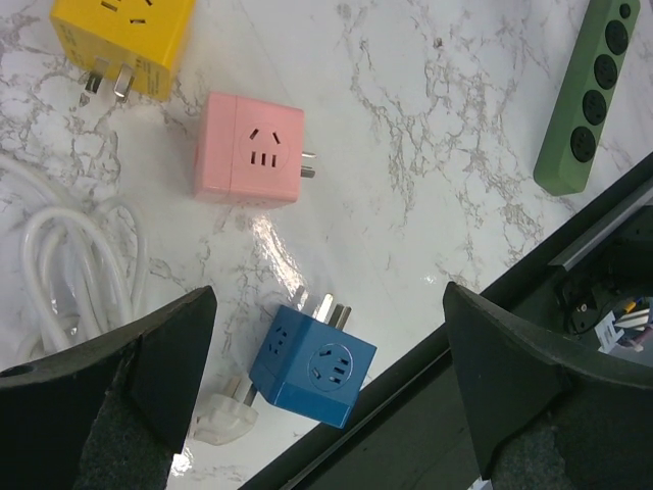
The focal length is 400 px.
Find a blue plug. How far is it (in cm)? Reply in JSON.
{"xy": [309, 370], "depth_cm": 25.1}
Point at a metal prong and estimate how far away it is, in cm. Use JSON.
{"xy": [126, 79], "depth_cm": 23.4}
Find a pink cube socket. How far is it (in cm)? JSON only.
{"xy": [248, 158], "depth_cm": 23.6}
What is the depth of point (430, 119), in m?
0.363
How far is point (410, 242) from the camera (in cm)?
35.5
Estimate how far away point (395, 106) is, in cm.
34.8
